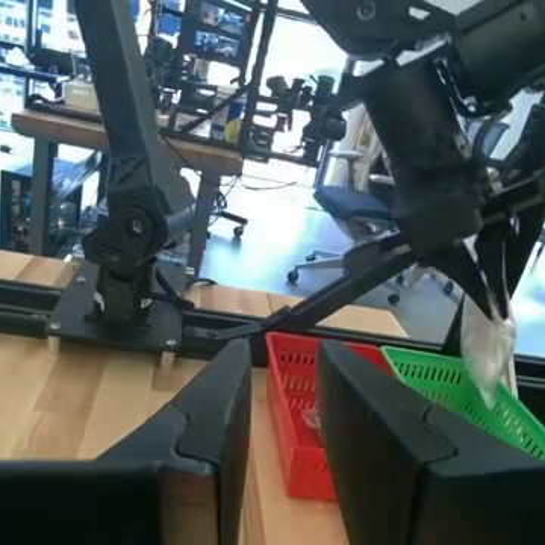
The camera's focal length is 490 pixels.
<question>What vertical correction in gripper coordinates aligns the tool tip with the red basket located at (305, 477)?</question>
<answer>Down: 19.4 centimeters.</answer>
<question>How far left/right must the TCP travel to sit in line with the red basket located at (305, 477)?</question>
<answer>Right: 3.1 centimeters.</answer>
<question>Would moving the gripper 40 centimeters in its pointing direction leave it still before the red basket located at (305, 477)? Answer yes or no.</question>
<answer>No.</answer>
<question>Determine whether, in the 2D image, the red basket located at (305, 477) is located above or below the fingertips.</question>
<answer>Below.</answer>
